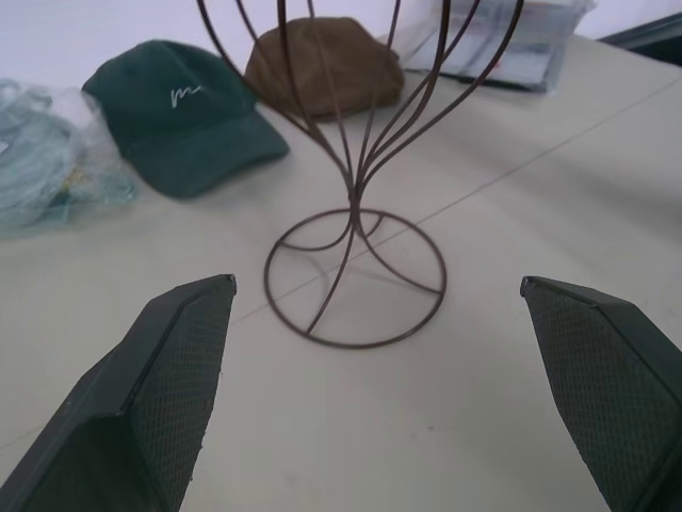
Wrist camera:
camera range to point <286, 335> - 32 cm
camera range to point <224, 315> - 9 cm
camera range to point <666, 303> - 33 cm
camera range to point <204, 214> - 42 cm
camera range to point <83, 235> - 40 cm
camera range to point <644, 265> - 36 cm
